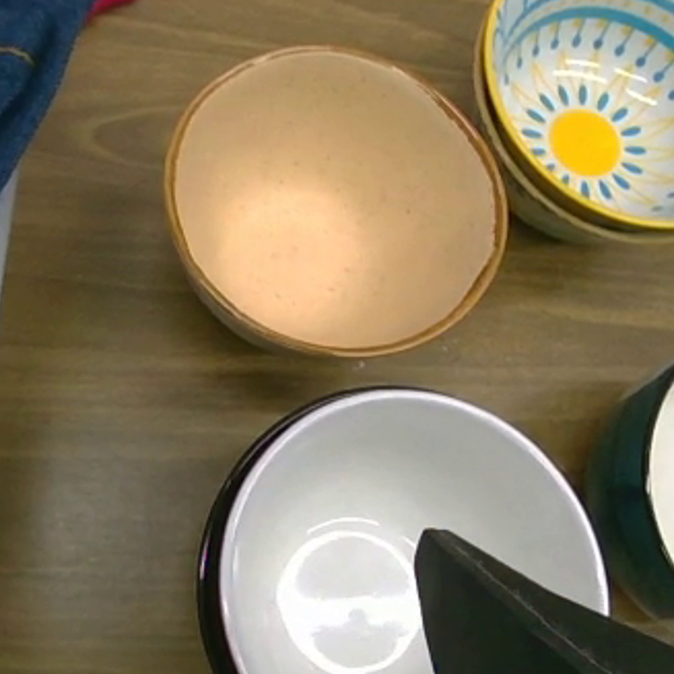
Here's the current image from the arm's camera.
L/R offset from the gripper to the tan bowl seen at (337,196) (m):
0.05 right
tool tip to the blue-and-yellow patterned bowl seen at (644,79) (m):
0.31
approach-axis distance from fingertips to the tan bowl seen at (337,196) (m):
0.20
